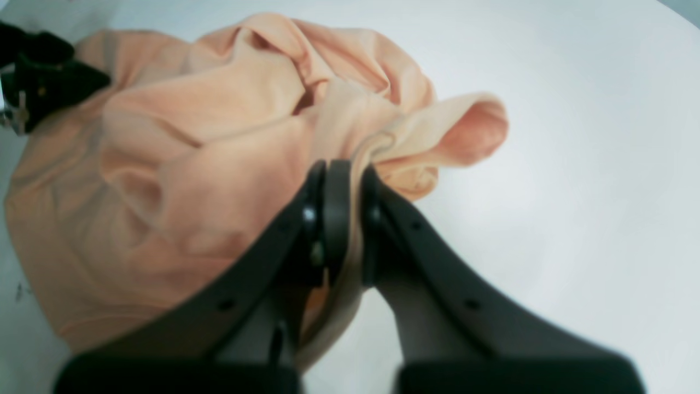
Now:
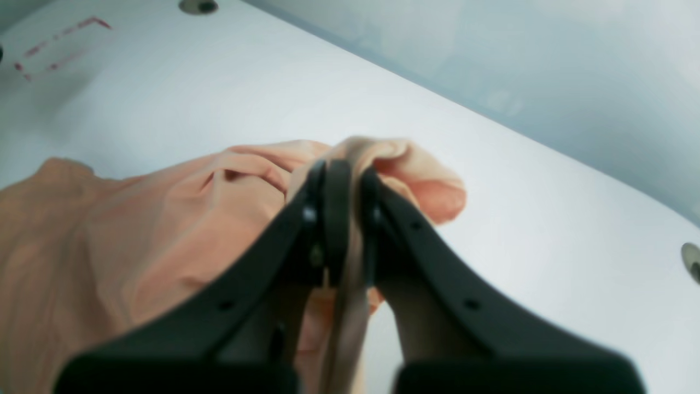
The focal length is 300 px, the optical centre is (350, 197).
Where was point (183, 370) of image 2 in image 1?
on the gripper
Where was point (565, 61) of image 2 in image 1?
out of view
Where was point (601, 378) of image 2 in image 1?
on the gripper
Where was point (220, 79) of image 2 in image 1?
out of view
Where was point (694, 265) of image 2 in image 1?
out of view
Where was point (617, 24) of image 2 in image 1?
out of view
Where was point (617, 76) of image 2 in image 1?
out of view
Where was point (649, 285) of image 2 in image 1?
out of view
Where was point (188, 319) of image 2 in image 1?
on the gripper
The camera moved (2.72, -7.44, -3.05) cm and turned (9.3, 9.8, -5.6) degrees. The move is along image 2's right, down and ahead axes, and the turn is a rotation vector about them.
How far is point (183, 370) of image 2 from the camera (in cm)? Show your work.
Match in image 1: it moves with the camera, so can't triangulate
Estimated depth: about 3.9 cm
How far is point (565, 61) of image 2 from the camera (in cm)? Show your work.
Match in image 1: out of view, so can't triangulate
Estimated depth: about 47.5 cm
